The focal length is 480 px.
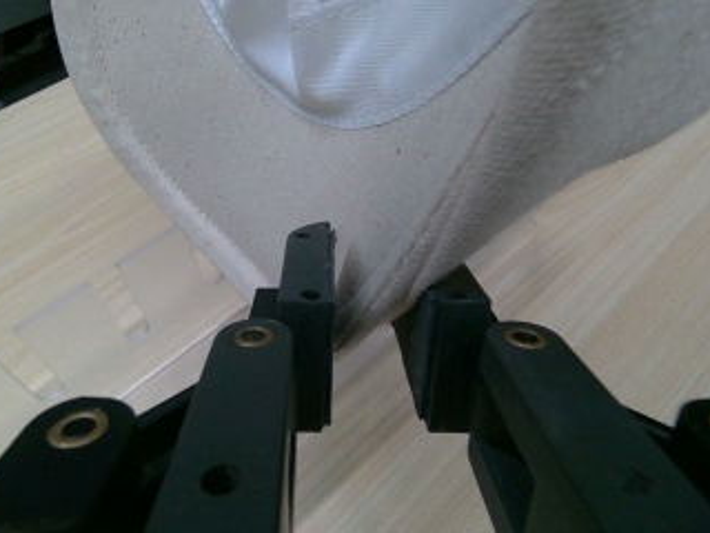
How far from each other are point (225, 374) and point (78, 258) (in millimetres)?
239

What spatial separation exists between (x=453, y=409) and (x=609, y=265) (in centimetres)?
18.6

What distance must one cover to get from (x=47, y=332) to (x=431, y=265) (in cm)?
14.8

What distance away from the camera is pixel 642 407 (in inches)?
7.76

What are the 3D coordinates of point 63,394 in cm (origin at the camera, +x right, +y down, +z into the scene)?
(-11.6, 5.1, 18.6)

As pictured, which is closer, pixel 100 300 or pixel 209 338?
pixel 100 300

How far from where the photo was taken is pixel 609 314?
0.731 feet

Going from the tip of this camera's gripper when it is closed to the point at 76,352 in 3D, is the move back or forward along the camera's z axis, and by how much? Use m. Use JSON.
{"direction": "forward", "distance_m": 0.067}

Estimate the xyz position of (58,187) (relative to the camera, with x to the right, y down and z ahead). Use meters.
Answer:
(-0.190, -0.050, 0.298)

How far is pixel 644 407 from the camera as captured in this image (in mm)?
197

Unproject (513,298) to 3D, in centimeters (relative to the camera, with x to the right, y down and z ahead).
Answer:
(7.5, 1.5, 23.1)

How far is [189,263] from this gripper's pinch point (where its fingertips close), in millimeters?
116

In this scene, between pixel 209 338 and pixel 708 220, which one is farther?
pixel 708 220

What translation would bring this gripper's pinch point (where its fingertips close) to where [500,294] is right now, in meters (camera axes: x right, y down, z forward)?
(0.064, 0.011, 0.120)

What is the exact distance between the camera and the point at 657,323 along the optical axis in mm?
219

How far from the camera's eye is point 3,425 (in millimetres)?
174

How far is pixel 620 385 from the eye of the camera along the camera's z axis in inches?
7.99

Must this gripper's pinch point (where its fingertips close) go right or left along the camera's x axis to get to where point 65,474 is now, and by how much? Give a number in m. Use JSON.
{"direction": "left", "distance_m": 0.036}

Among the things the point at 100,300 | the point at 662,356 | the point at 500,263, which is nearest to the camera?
the point at 100,300

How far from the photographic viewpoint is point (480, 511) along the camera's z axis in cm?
17.7

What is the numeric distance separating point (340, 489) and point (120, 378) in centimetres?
10.4

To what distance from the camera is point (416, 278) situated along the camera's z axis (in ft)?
0.291

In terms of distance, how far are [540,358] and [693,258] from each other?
21.6 centimetres

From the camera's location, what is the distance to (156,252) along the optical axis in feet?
0.610

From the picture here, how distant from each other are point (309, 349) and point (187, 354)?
15.7 cm

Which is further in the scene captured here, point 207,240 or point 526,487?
point 207,240

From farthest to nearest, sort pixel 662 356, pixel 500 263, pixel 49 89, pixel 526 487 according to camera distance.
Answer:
1. pixel 49 89
2. pixel 500 263
3. pixel 662 356
4. pixel 526 487
